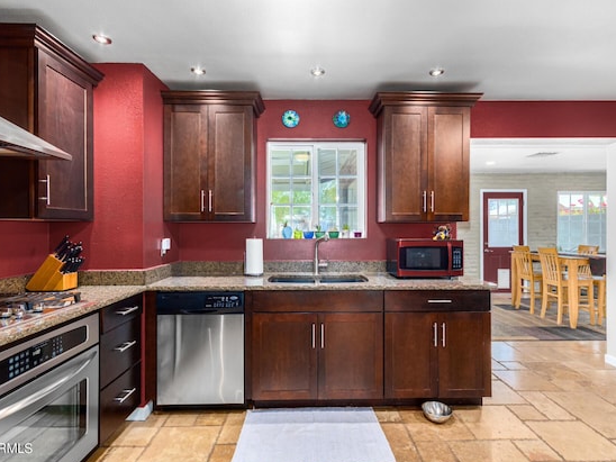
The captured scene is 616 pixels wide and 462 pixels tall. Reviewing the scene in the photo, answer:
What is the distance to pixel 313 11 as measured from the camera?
206cm

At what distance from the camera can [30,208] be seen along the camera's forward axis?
7.01ft

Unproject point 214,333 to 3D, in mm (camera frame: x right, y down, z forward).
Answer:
(-660, 720, 2636)

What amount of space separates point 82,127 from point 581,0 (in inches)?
120

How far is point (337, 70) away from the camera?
2.79 meters

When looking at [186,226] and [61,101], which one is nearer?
[61,101]

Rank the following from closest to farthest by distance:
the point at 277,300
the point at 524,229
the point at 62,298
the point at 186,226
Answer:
1. the point at 62,298
2. the point at 277,300
3. the point at 186,226
4. the point at 524,229

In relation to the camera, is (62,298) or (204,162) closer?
(62,298)

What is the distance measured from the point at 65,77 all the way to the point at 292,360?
93.5 inches

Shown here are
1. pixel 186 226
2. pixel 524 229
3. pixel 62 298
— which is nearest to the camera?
pixel 62 298

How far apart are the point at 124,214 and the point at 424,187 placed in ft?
7.57

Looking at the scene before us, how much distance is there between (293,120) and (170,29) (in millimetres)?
1347

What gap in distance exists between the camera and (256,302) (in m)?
2.66

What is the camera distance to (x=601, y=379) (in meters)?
3.22

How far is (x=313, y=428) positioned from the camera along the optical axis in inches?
96.5

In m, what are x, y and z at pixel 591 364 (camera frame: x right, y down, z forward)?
(2.75, 1.29, 3.57)

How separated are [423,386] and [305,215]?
176 centimetres

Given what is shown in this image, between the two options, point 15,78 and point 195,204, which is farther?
point 195,204

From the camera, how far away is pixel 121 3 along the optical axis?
203 cm

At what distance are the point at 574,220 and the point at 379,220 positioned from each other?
21.0ft

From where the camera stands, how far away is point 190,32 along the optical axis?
90.7 inches

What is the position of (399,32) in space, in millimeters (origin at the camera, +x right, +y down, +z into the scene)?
(563, -1220, 2271)

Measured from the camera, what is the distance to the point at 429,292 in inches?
106
